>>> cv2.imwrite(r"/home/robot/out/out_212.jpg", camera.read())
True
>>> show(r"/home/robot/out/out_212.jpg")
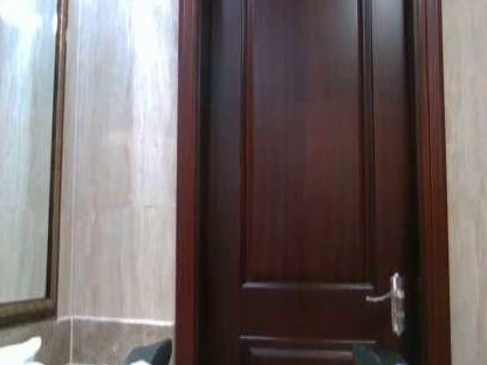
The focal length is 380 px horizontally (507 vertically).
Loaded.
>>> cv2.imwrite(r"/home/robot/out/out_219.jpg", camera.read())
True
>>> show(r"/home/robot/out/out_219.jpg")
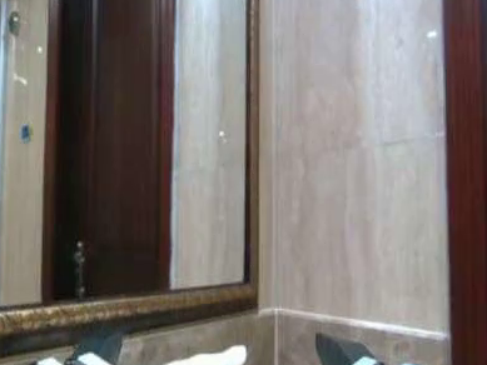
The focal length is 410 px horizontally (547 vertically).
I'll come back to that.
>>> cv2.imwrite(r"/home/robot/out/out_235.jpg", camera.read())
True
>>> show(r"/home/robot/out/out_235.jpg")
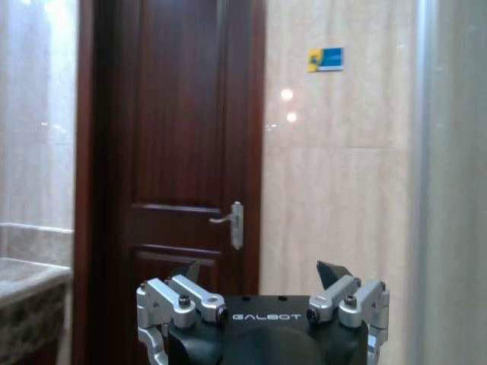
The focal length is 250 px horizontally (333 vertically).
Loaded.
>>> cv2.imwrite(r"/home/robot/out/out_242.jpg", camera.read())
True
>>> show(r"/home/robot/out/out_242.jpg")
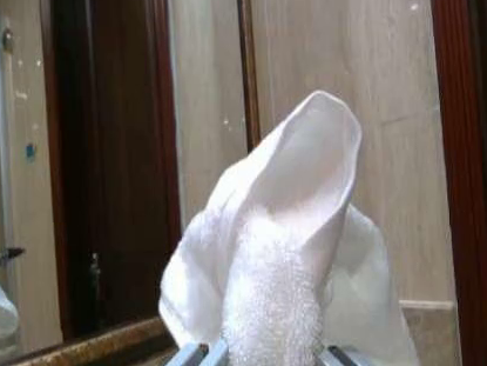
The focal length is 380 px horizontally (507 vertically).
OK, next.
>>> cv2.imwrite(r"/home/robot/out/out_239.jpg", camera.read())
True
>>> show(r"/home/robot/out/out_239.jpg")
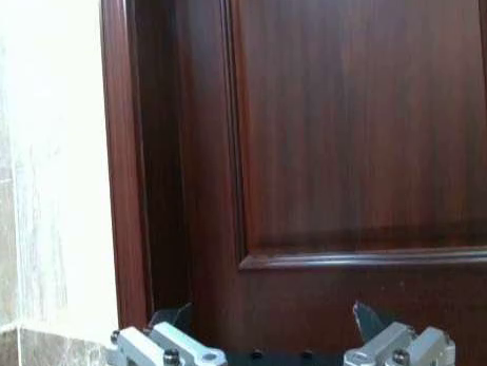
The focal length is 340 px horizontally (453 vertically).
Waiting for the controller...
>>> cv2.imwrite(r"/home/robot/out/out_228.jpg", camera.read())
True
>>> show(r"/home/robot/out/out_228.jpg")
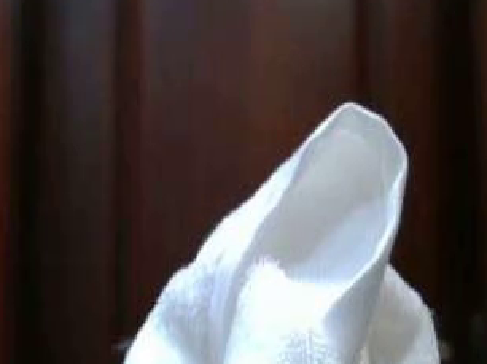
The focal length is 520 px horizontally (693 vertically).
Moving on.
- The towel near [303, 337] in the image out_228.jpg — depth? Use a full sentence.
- Along the camera's viewing axis, the towel near [303, 337] in the image out_228.jpg is 189 mm out.
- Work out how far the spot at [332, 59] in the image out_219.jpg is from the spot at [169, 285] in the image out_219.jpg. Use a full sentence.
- Between the spot at [332, 59] in the image out_219.jpg and the spot at [169, 285] in the image out_219.jpg, the distance is 628 mm.
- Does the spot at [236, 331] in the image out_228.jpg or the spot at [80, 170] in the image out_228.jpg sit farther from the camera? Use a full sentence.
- Between the spot at [236, 331] in the image out_228.jpg and the spot at [80, 170] in the image out_228.jpg, the object deeper in the scene is the spot at [80, 170] in the image out_228.jpg.
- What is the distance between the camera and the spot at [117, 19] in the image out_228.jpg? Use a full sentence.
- Relative to the camera, the spot at [117, 19] in the image out_228.jpg sits at a depth of 849 mm.
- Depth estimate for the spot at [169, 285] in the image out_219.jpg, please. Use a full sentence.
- By my estimate, the spot at [169, 285] in the image out_219.jpg is 1160 mm from the camera.
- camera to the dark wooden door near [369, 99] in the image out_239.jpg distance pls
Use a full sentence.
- From where the picture was taken, the dark wooden door near [369, 99] in the image out_239.jpg is about 497 mm away.
